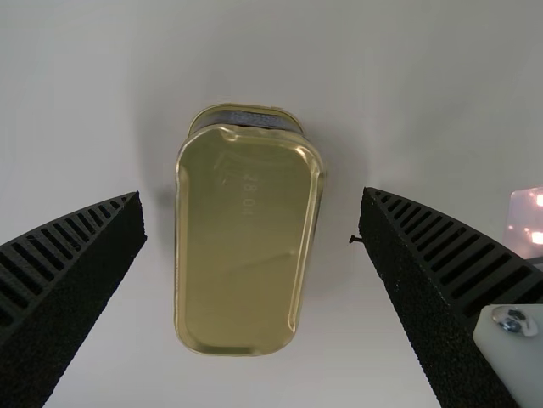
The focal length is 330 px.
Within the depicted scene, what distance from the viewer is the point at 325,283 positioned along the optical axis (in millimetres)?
188

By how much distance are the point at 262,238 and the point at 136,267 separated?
90 mm

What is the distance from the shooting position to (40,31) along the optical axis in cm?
13.3

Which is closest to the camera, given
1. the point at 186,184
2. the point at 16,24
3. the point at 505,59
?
the point at 186,184

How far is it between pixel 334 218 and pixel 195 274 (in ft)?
0.269

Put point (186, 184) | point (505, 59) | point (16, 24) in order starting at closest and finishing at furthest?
1. point (186, 184)
2. point (16, 24)
3. point (505, 59)

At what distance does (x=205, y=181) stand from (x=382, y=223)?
5.9cm

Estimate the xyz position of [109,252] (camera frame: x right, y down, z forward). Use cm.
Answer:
(-4.9, 1.5, 10.0)

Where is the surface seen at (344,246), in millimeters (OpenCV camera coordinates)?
(39, 23, 180)

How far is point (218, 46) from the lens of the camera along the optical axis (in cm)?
14.1

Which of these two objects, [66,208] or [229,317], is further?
[66,208]

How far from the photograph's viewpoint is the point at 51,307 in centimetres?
7.3

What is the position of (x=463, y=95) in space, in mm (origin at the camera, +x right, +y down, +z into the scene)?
(91, -51, 157)

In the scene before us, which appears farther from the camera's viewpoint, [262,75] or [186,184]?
[262,75]

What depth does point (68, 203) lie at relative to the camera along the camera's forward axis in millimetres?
159

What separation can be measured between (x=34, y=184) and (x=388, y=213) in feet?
0.515

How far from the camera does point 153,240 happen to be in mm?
170

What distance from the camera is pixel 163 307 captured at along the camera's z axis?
185mm

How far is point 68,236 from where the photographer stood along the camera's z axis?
9.2 cm

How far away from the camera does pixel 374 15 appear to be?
0.141 metres

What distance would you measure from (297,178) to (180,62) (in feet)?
0.248

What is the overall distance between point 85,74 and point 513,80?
7.65 inches

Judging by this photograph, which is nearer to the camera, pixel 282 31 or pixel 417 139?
pixel 282 31
